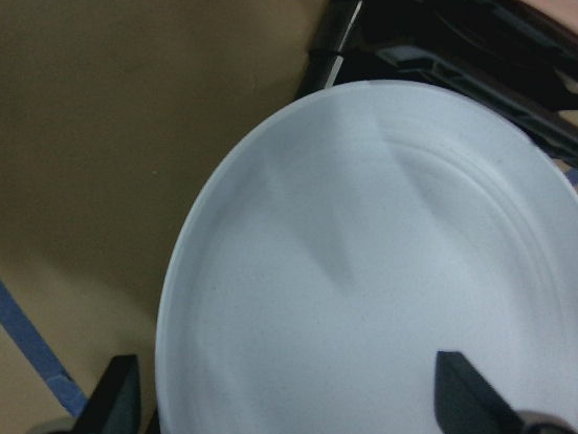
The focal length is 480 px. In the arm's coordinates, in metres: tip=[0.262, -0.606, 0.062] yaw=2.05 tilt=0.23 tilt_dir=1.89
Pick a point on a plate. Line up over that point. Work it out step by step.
Plate: at (385, 226)
Going straight down, the gripper lands at: (258, 326)
Offset right in the picture ≈ 0.058 m
Offset up in the picture ≈ 0.035 m
Picture right, in the arm's axes = (cos(yaw), sin(yaw)) = (cos(2.05), sin(2.05)) = (-0.461, 0.887)
Picture up, in the arm's axes = (-sin(yaw), cos(yaw)) = (-0.887, -0.461)
Move = offset right × picture right + offset up × picture up = 0.058 × (-0.461, 0.887) + 0.035 × (-0.887, -0.461) = (-0.058, 0.035) m
Target = tip + move = (0.262, -0.606) + (-0.058, 0.035) = (0.204, -0.571) m
Distance to move = √((-0.058)² + 0.035²) = 0.068 m
Already lined up (within 0.02 m)? 0.068 ≥ 0.02, so no
